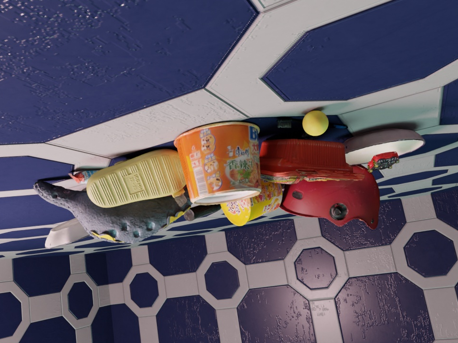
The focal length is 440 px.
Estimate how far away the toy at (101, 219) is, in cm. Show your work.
Opposite edges: (34, 189), (191, 202)
Actual size ≈ 32.4 cm
Apparent size = √((191 − 34)² + (202 − 189)²) = 158 px
Depth = focal length × actual size ÷ apparent size = 440 × 32.4 ÷ 158 = 90.2 cm
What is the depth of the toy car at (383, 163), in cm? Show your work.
Opposite edges: (367, 165), (399, 157)
Actual size ≈ 6.8 cm
Apparent size = √((399 − 367)² + (165 − 157)²) = 33 px
Depth = focal length × actual size ÷ apparent size = 440 × 6.8 ÷ 33 = 90.7 cm
